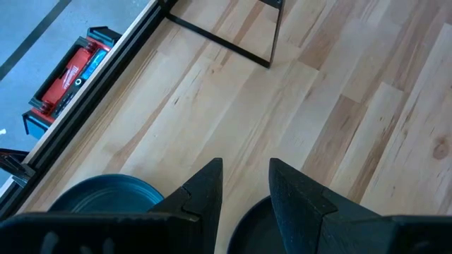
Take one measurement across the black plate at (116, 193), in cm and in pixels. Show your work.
Physical size ≈ 12.9 cm
Edge pixels: (63, 193), (159, 193)
Size in pixels = 159 − 63 = 96 px
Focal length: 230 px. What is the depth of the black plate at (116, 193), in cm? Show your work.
Distance = focal length × physical size / size in pixels = 230 × 12.9 / 96 = 30.9 cm
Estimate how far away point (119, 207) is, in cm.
31.5
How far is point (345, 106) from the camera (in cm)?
34.3
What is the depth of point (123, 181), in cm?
30.9
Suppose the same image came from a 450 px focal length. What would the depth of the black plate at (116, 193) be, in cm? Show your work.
Distance = focal length × physical size / size in pixels = 450 × 12.9 / 96 = 60.5 cm
